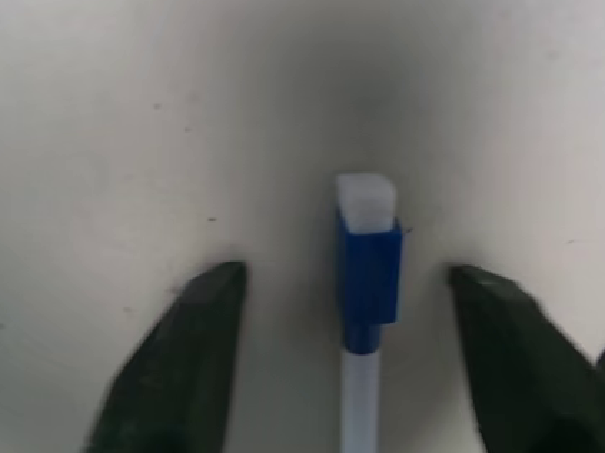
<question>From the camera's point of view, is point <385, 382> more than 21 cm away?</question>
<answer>No.</answer>
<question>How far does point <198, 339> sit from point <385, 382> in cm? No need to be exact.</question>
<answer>7 cm.</answer>
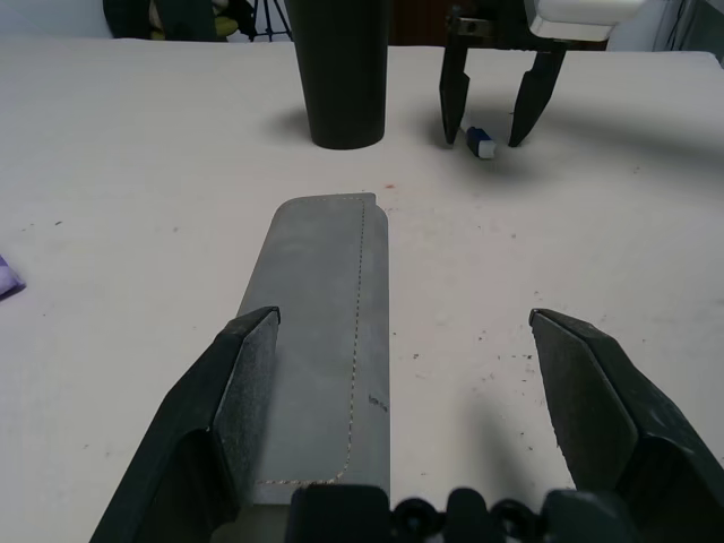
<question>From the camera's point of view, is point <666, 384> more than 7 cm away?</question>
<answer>Yes.</answer>
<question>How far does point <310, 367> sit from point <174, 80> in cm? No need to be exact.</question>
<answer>53 cm.</answer>
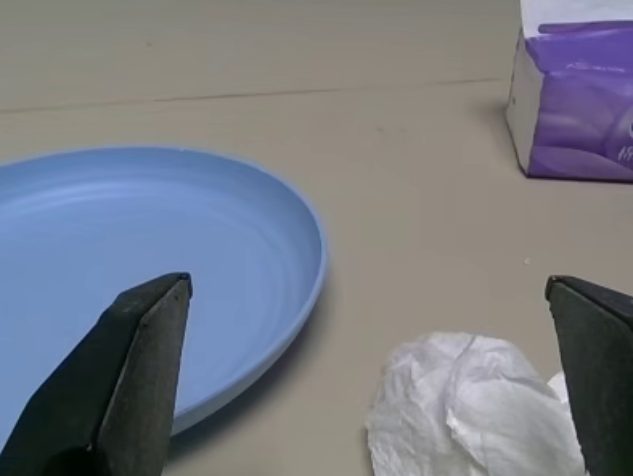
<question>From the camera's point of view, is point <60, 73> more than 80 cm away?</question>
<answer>No.</answer>
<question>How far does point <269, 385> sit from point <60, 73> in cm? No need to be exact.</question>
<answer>40 cm.</answer>
